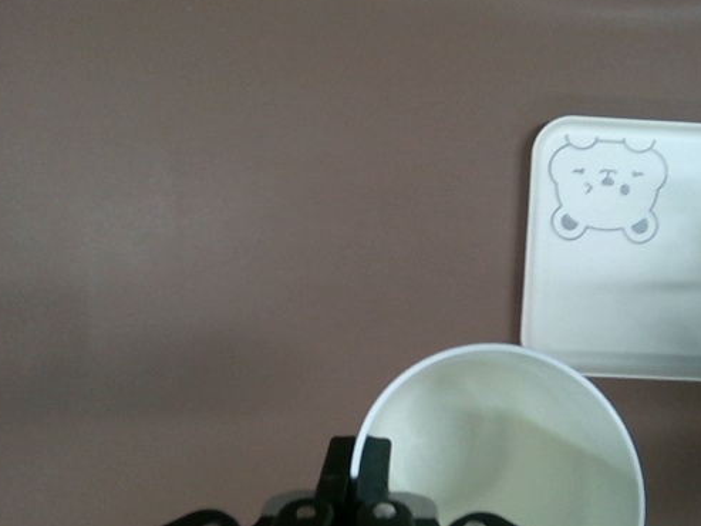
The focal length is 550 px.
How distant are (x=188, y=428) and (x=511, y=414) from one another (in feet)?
1.224

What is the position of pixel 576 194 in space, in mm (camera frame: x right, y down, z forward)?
(196, -60, 465)

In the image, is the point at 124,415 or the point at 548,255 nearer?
the point at 548,255

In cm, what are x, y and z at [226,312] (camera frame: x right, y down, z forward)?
(-10.8, 4.3, 49.3)

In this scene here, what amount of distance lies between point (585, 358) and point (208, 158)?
0.373 m

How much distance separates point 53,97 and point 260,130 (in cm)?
18.3

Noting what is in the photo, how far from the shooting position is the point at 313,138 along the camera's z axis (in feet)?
1.589

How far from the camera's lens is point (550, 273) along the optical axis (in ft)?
1.535

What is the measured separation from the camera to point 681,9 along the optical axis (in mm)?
458

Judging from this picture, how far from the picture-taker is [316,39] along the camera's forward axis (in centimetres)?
48.2

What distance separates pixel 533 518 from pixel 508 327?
0.301 metres

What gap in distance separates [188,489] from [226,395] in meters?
0.093

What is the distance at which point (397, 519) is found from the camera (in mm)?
113

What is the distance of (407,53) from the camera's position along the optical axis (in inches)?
18.76

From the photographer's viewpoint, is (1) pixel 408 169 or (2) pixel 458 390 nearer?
(2) pixel 458 390

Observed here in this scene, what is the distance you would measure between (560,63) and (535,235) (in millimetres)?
150

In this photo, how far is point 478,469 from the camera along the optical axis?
208 millimetres

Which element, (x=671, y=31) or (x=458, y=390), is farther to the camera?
(x=671, y=31)

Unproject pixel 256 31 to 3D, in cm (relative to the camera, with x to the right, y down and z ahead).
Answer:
(-8.0, -19.9, 48.6)

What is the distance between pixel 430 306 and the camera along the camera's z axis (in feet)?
1.572

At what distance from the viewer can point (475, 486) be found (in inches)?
8.18
